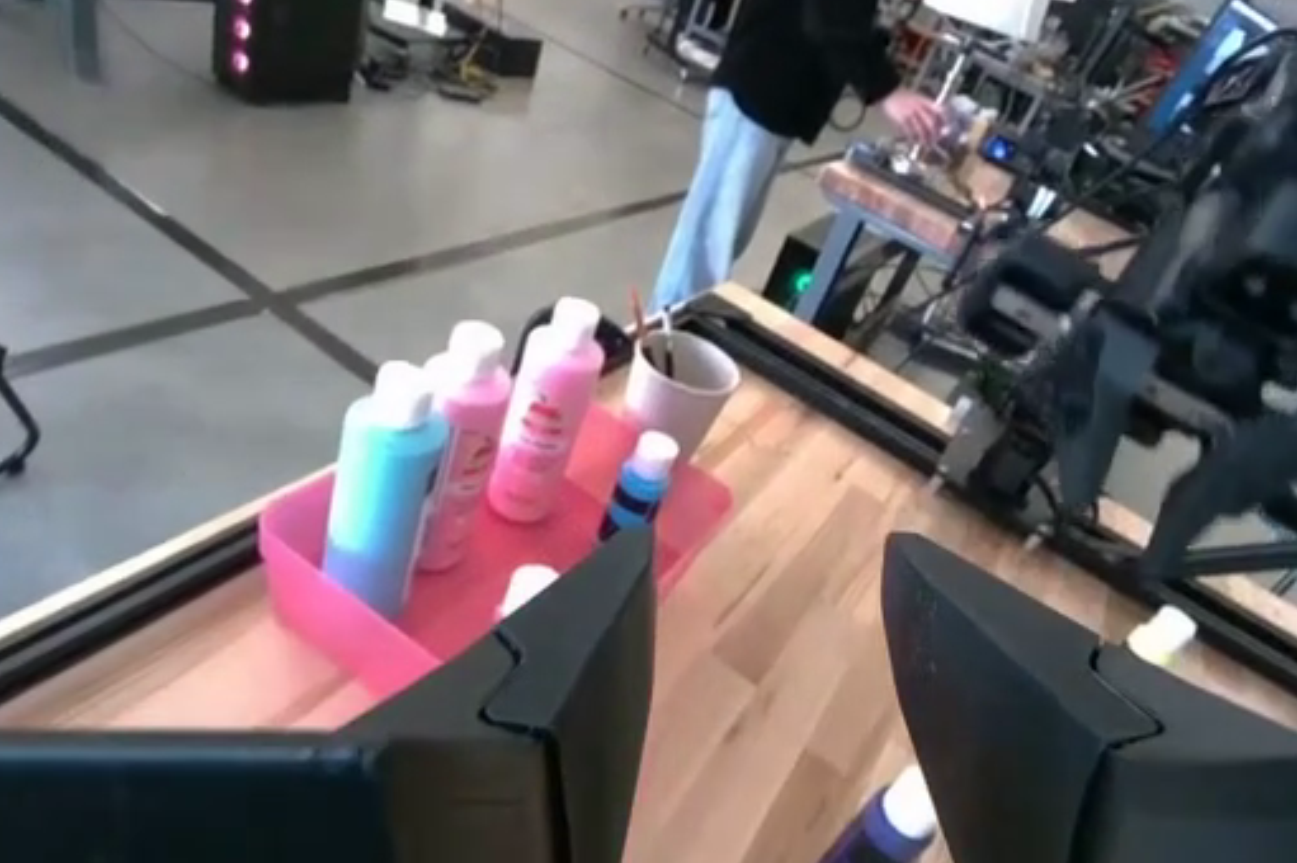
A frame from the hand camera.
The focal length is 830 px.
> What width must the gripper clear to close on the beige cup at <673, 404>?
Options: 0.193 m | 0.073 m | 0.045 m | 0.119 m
0.073 m
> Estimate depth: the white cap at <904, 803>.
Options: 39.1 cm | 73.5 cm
39.1 cm
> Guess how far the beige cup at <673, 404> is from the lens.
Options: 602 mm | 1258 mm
602 mm
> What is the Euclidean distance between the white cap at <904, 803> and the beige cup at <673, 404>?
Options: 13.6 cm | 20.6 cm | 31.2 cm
31.2 cm
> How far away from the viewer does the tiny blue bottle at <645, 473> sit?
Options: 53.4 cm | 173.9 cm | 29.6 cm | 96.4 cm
53.4 cm
